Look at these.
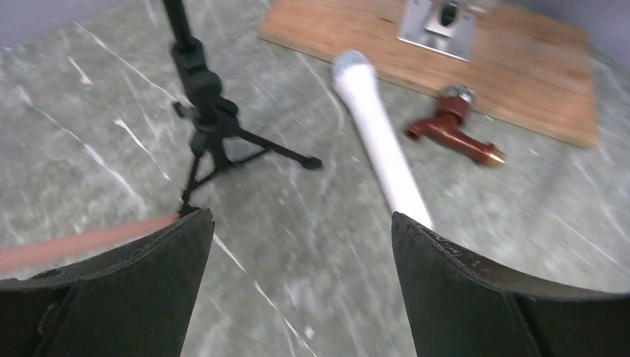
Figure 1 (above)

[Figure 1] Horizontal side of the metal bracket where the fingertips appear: left
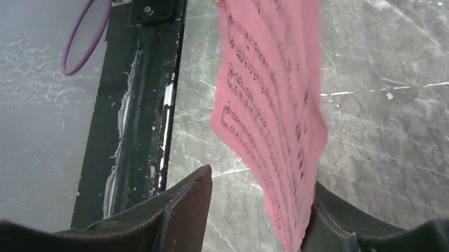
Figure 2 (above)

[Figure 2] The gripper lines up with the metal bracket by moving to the left.
